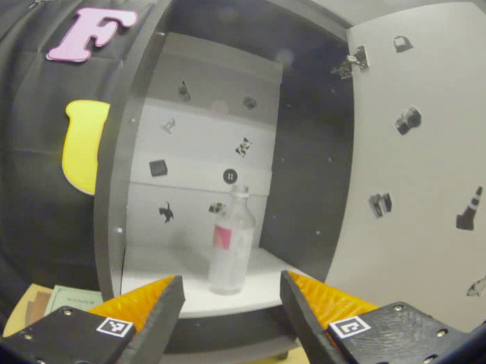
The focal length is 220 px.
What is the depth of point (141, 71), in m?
0.230
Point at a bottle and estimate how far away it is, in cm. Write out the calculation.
Location: (232, 248)
Edges: (213, 237), (253, 242)
Apparent size = √((253 - 213)² + (242 - 237)²) = 40 px
True size ≈ 6.1 cm
Distance from the camera = focal length · true size / apparent size = 220 · 6.1 / 40 = 33.5 cm
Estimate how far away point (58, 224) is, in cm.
51.0
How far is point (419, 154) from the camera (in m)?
0.233
